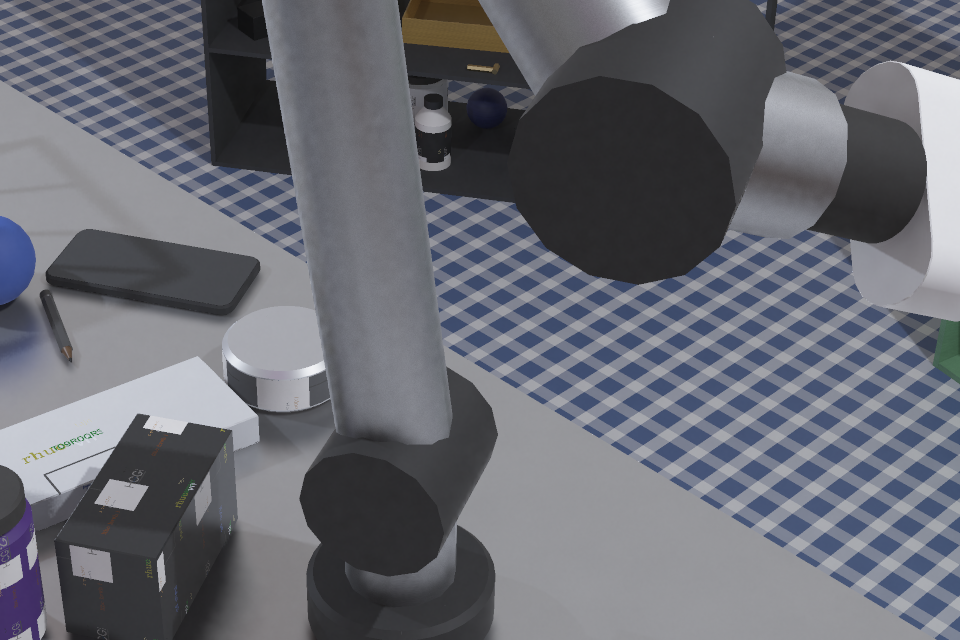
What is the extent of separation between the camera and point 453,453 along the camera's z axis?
108.4 centimetres

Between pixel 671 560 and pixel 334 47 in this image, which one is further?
pixel 671 560

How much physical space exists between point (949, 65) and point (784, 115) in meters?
2.847

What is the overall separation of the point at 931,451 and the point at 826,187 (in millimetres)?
1889

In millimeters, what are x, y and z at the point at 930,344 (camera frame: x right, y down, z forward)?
(635, 35, 2768)

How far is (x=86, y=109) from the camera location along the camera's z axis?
3269mm

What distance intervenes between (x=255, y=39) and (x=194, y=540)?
1957 mm

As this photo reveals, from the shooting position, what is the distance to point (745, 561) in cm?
122.1

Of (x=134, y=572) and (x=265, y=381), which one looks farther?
(x=265, y=381)

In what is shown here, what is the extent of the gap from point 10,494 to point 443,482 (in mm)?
242

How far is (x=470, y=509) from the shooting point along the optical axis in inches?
49.43

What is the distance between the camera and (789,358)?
2733 mm

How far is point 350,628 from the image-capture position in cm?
111.9

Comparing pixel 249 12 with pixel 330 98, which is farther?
pixel 249 12

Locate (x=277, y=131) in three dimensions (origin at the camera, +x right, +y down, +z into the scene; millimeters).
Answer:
(-330, -308, 3207)

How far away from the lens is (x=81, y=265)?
146.1 centimetres

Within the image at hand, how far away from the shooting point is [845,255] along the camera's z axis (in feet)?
9.689
